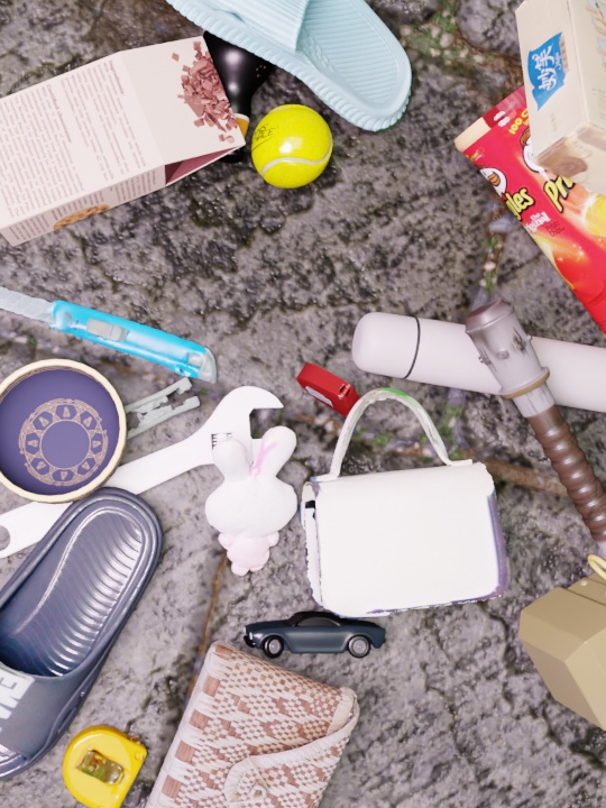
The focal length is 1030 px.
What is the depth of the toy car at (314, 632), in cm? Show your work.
Opposite edges: (243, 635), (385, 634)
True size ≈ 11.4 cm
Size in pixels = √((385 − 243)² + (635 − 634)²) = 142 px
Distance from the camera = focal length × true size / size in pixels = 1030 × 11.4 / 142 = 82.7 cm
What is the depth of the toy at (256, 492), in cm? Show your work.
Opposite edges: (239, 441), (239, 576)
True size ≈ 10.9 cm
Size in pixels = 576 − 441 = 135 px
Distance from the camera = focal length × true size / size in pixels = 1030 × 10.9 / 135 = 83.2 cm
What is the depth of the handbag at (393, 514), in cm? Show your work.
Opposite edges: (385, 388), (385, 615)
True size ≈ 18.2 cm
Size in pixels = 615 − 388 = 227 px
Distance from the camera = focal length × true size / size in pixels = 1030 × 18.2 / 227 = 82.6 cm
